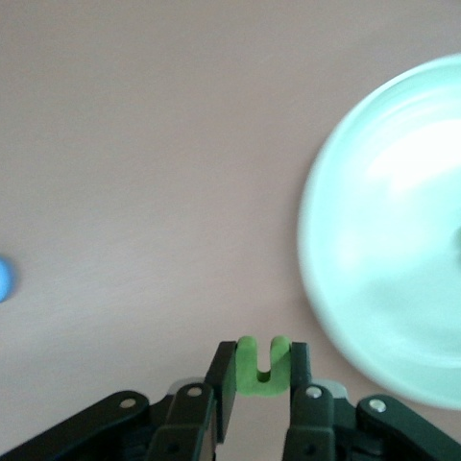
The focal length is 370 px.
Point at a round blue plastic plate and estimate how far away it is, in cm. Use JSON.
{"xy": [452, 335], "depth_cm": 22.1}
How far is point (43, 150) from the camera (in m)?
0.232
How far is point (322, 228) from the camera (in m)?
0.224
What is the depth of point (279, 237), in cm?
23.1
